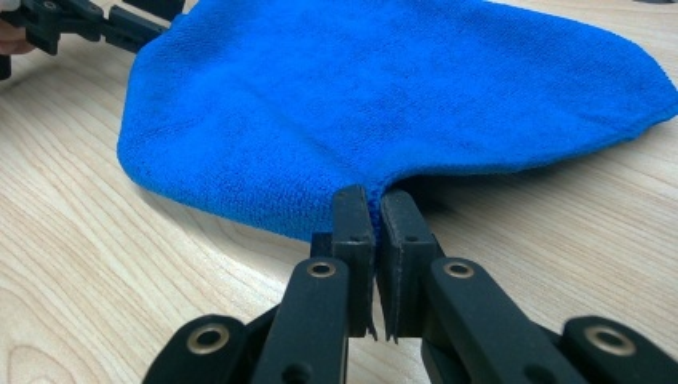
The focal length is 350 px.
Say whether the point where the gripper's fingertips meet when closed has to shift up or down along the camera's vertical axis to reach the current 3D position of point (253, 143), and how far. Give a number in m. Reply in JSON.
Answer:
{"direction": "up", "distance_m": 0.031}

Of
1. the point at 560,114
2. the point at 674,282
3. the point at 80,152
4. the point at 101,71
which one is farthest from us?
the point at 101,71

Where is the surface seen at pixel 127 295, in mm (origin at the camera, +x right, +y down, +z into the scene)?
(-94, 46, 154)

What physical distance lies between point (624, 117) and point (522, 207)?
0.070 metres

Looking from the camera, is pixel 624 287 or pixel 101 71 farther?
pixel 101 71

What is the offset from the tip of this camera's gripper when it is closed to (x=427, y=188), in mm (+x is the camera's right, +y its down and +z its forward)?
(33, -8, 51)

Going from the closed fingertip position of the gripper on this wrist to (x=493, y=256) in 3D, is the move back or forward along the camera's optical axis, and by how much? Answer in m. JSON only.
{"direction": "forward", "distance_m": 0.028}

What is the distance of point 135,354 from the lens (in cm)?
13.8

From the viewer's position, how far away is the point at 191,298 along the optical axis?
0.148 metres

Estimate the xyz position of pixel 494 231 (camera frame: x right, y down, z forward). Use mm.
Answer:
(66, 17, 146)

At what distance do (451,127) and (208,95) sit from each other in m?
0.143

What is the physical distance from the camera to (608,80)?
173 mm

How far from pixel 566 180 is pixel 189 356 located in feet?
0.540

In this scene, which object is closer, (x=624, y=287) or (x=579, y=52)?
(x=624, y=287)

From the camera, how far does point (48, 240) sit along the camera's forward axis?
178 mm

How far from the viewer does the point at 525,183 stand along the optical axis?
15.7cm

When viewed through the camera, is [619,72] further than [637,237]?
Yes

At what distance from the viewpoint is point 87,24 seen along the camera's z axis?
21.2 centimetres

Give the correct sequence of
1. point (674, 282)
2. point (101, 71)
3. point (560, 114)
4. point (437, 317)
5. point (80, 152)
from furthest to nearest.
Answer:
point (101, 71), point (80, 152), point (560, 114), point (674, 282), point (437, 317)

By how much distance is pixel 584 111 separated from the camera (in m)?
0.169

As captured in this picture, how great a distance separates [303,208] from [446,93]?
0.111 meters

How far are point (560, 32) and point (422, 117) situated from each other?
0.294 feet

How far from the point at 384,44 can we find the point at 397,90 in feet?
0.143

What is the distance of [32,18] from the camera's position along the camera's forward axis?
0.202 meters

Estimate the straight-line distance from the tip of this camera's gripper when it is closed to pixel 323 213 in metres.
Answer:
0.023

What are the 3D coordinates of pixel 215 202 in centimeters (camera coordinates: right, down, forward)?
(-5.6, 0.5, 15.9)

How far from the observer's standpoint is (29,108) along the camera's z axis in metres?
0.251
